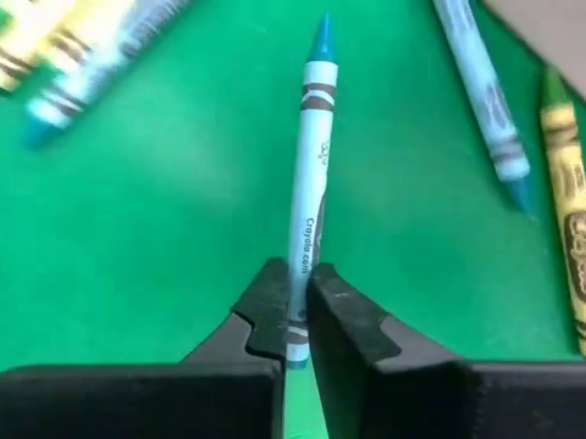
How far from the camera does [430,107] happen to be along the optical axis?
0.12 metres

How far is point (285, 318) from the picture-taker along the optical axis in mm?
73

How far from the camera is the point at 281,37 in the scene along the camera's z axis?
123mm

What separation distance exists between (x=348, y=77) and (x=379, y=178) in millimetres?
33

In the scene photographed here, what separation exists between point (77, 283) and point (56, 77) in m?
0.07

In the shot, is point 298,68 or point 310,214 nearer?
point 310,214

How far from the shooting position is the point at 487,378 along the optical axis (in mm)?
37

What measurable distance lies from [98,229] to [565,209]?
145 millimetres

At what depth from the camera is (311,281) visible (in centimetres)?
9.4

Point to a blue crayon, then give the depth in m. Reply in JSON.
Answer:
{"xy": [310, 183], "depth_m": 0.101}

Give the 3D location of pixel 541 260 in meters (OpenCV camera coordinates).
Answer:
(0.078, 0.013, 0.129)

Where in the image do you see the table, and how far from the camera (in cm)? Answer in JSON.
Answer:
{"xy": [186, 220], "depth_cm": 12.6}

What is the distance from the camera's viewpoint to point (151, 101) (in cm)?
12.3

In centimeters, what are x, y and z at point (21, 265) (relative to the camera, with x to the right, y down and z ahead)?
(-9.0, 1.5, 12.5)

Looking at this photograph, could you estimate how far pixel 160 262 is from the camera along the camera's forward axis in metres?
0.13

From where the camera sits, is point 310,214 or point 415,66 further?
point 415,66

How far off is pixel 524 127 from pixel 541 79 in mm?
15

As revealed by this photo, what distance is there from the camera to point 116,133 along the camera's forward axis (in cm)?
12.4
